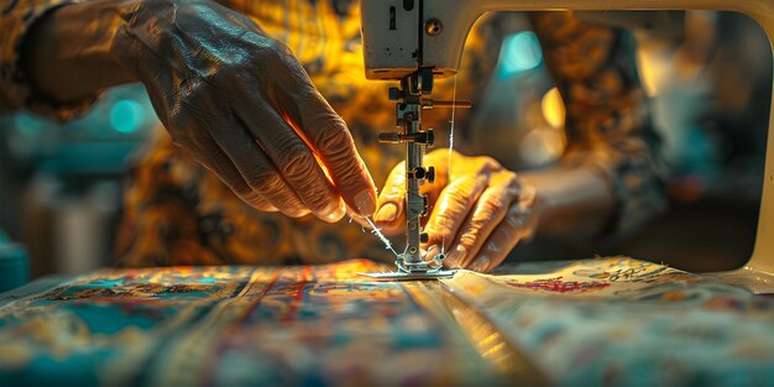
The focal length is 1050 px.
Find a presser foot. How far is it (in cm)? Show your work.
Location: (414, 270)
Opposite edges: (357, 273), (454, 270)
Span in pixels = sqrt((454 - 357)^2 + (273 - 270)^2) = 97 px
Physical span: about 4.5 cm
Depth = focal length * physical span / span in pixels = 1050 * 4.5 / 97 = 48.7 cm
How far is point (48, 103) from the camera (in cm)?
62.1
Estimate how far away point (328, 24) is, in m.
0.649
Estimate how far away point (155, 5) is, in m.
0.508
